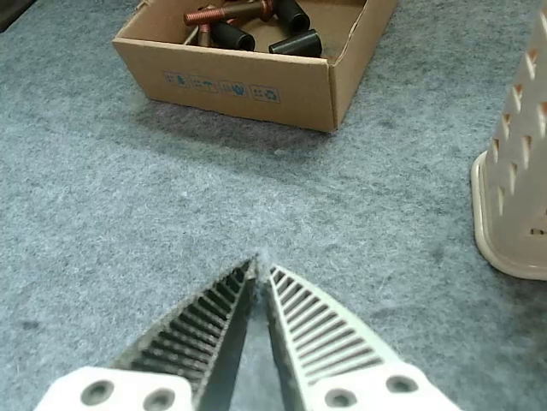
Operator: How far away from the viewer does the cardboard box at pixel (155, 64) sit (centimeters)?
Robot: 25.1 cm.
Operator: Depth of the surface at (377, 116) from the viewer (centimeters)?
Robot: 23.8 cm.
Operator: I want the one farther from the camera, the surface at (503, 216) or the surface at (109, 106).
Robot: The surface at (109, 106).
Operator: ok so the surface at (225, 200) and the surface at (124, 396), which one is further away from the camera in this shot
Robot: The surface at (225, 200).
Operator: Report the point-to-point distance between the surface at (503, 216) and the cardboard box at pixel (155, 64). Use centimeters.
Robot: 21.6 cm.
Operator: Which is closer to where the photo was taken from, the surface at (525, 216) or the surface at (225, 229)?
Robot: The surface at (525, 216).
